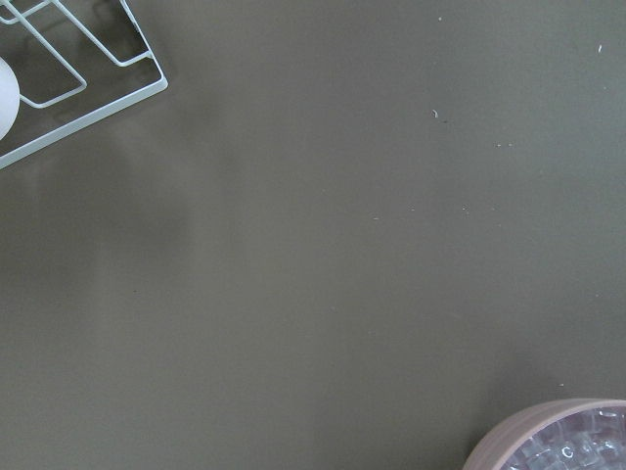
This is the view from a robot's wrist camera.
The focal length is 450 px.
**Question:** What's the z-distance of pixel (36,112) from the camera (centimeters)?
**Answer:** 36.5 centimeters

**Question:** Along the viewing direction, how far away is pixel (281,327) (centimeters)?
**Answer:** 35.8 centimeters

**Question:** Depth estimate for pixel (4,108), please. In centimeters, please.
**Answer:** 27.8 centimeters

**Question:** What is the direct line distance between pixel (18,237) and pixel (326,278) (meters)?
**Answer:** 0.243 meters

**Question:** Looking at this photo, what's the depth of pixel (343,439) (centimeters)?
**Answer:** 35.1 centimeters

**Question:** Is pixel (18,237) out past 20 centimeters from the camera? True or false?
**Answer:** true

